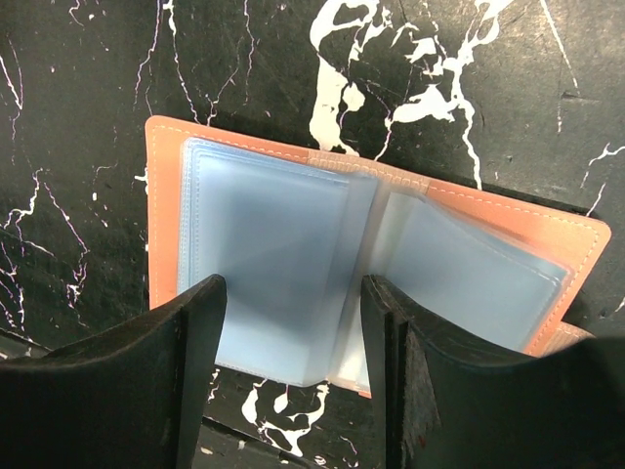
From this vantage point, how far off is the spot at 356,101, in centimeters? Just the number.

12.8

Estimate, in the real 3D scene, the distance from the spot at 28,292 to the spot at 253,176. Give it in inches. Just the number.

6.5

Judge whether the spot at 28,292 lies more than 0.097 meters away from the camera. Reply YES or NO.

YES

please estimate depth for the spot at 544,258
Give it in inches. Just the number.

5.0

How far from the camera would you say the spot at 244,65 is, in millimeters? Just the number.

132

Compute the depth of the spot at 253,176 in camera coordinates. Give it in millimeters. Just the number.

136

